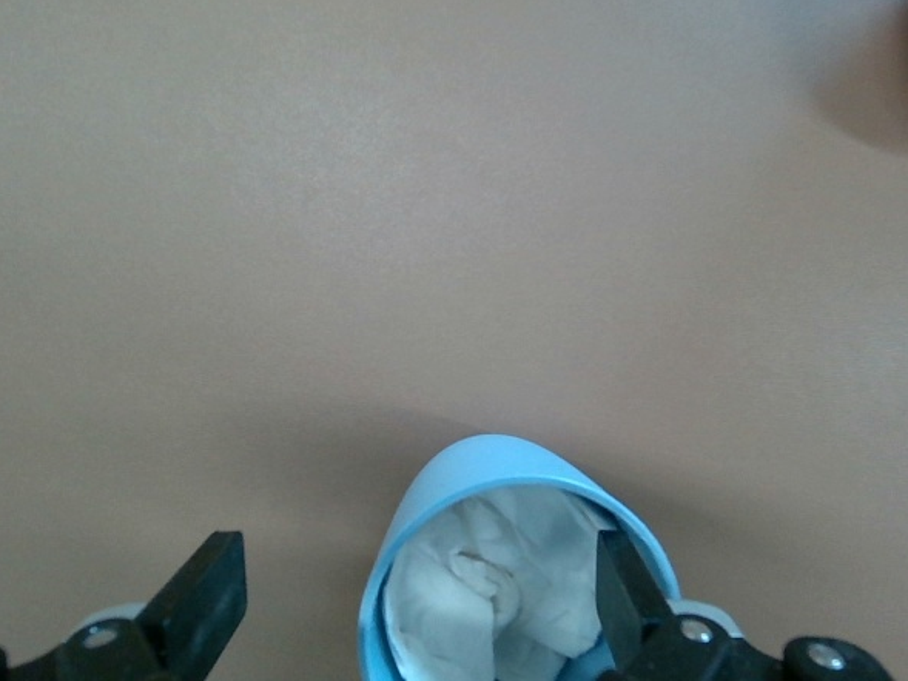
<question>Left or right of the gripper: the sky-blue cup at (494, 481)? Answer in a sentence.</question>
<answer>Horizontally, the sky-blue cup at (494, 481) is offset from the gripper to the right.</answer>
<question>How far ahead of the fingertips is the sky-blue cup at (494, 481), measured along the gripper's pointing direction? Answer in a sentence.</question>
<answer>Looking down the gripper's axis, the fingertips are behind the sky-blue cup at (494, 481) by 0.006 m.</answer>
